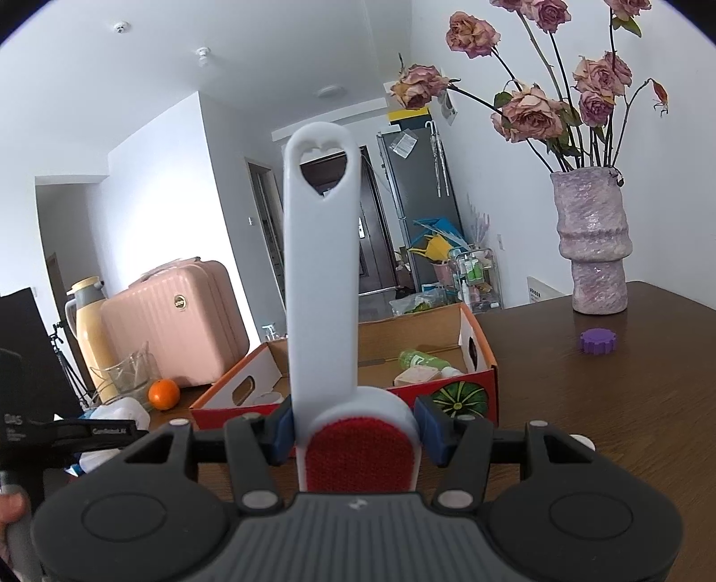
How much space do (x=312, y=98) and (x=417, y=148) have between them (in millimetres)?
1716

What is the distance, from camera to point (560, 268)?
106.0 centimetres

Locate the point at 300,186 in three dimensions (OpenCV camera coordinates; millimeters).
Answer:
(-18, -41, 93)

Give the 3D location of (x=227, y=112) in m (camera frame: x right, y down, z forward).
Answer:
(-1.438, -2.293, 2.874)

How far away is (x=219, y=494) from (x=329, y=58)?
347.1 cm

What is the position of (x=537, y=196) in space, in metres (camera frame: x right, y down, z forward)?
(0.685, -0.490, 1.084)

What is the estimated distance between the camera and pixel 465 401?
27.9 centimetres

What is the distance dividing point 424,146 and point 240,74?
1.880 metres

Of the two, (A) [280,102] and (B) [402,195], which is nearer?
(B) [402,195]

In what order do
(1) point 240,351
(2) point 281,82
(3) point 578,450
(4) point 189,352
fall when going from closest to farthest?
(3) point 578,450
(4) point 189,352
(1) point 240,351
(2) point 281,82

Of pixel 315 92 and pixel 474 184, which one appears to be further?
pixel 315 92

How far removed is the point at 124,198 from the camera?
2.681m

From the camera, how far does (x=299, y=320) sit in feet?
0.334

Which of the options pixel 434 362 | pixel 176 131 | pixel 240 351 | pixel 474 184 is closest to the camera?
pixel 434 362

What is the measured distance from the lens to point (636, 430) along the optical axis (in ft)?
0.697

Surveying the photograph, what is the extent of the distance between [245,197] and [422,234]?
1870 millimetres

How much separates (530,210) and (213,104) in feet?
10.160

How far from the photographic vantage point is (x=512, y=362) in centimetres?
41.2

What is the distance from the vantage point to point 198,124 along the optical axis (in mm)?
2405

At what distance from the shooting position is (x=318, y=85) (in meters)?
3.039

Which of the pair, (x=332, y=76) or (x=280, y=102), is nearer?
(x=332, y=76)

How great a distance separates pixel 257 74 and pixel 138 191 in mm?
1648

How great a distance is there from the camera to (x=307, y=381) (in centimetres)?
10.7
